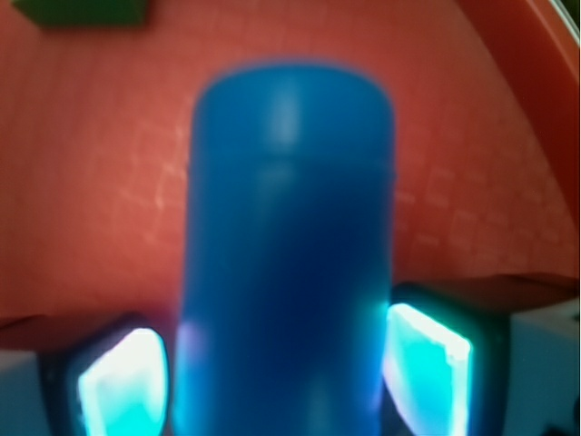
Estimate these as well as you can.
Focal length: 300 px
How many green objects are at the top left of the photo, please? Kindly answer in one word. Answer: One
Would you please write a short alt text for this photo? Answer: A blurry close-up shows a blue cylinder between two glowing gripper fingers above a red textured surface.
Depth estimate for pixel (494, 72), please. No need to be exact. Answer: 73 mm
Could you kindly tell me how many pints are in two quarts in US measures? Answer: There are four US pints in two US quarts.
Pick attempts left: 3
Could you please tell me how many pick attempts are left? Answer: 3 attempts
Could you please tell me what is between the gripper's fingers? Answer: A blue cylindrical object
